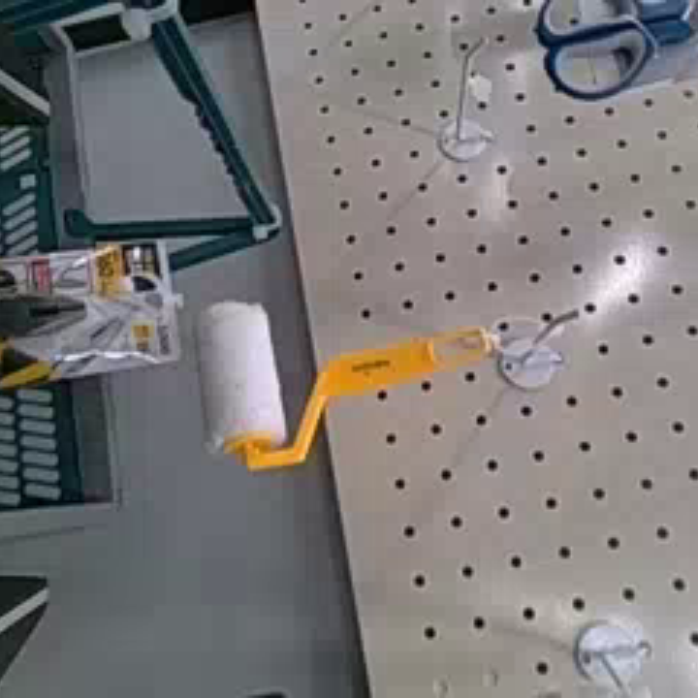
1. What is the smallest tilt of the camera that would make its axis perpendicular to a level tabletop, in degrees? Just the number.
20
